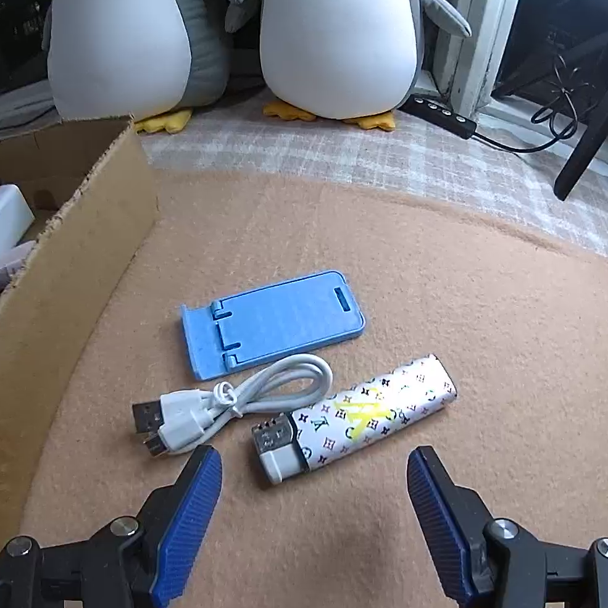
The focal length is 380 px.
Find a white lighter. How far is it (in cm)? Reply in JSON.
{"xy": [305, 439], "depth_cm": 13.6}
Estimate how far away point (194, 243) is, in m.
0.193
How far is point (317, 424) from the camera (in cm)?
13.9
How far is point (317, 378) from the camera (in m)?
0.143
